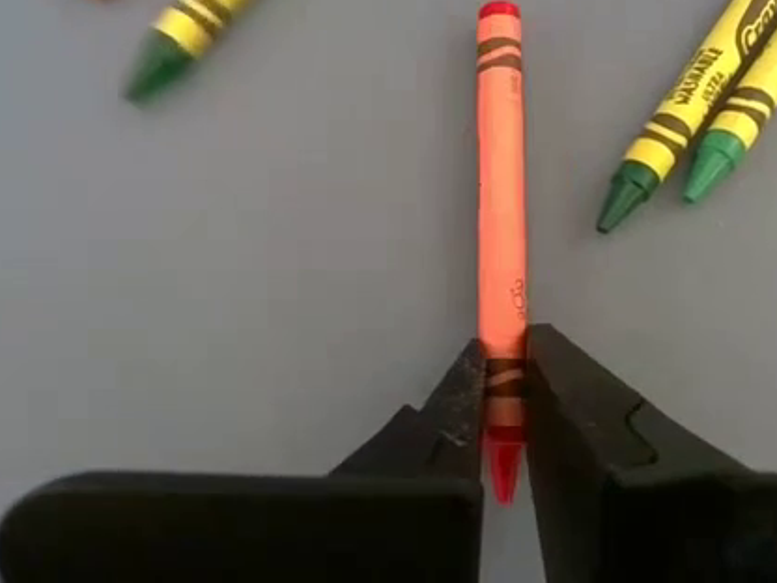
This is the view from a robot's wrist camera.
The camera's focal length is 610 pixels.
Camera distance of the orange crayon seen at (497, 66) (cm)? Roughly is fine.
about 11 centimetres
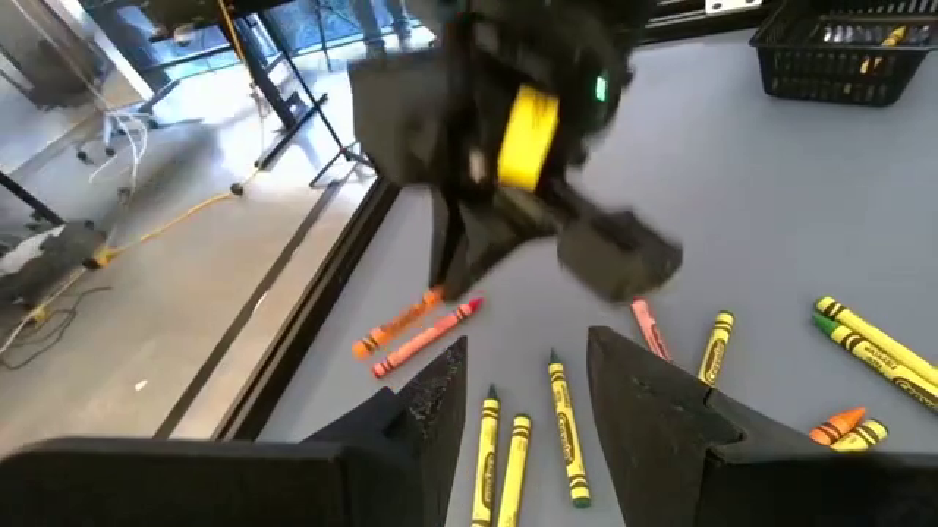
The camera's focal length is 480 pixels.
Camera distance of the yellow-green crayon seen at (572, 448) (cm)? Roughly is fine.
about 24 centimetres
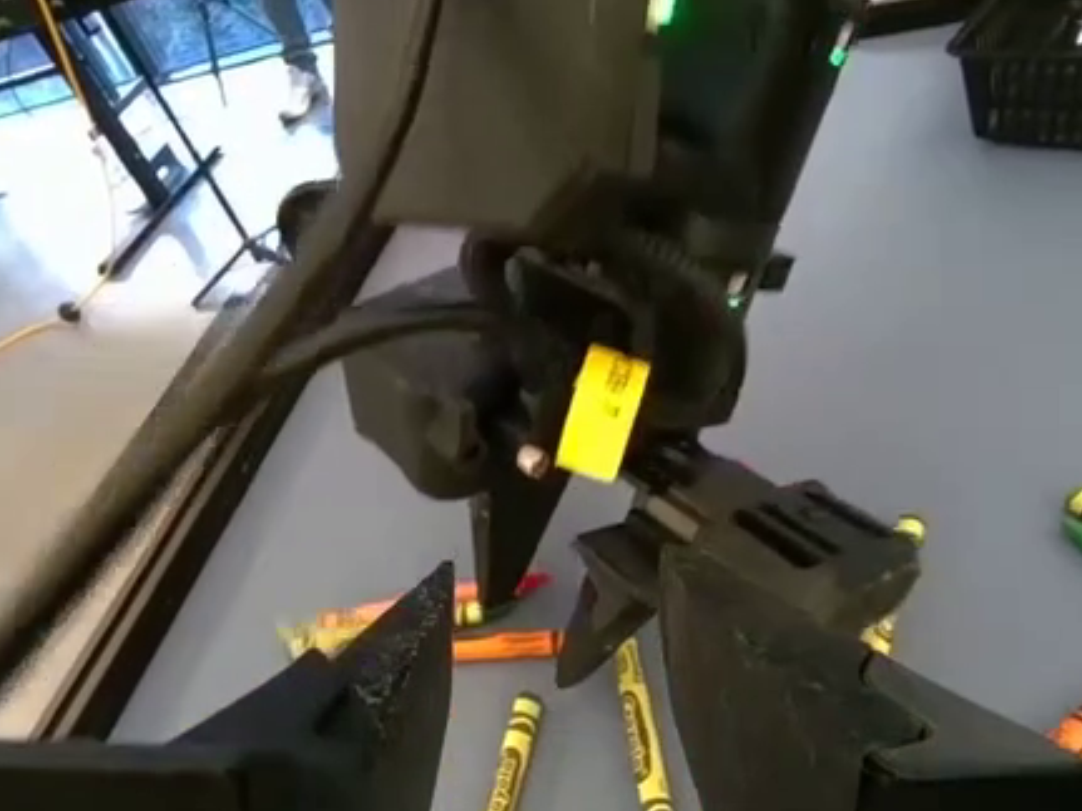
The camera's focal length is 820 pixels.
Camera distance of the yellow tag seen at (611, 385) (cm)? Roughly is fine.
about 19 centimetres
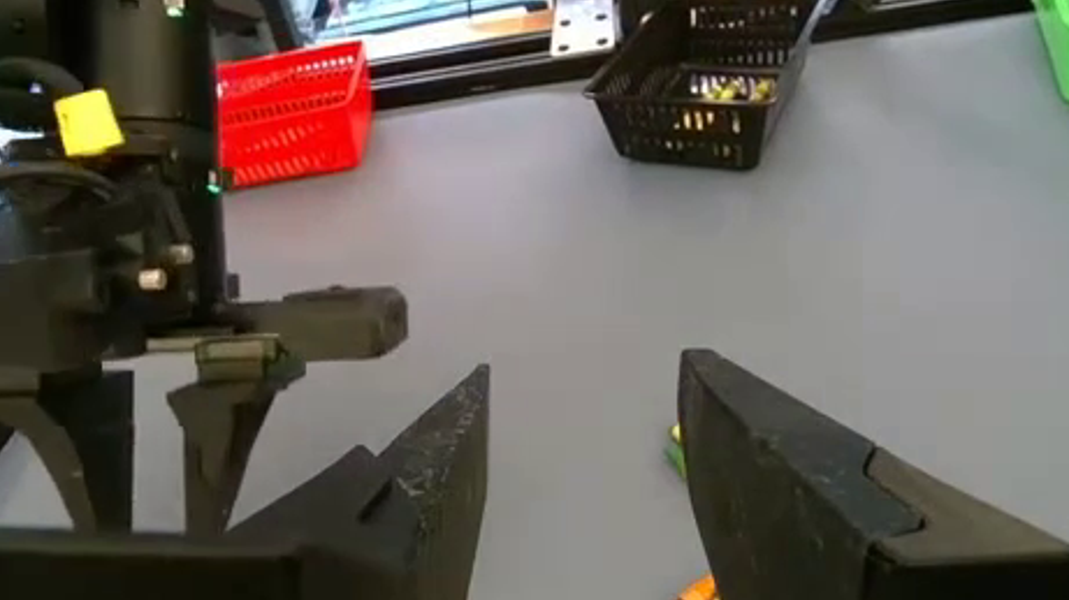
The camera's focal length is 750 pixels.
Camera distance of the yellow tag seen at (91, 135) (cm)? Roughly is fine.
about 22 centimetres
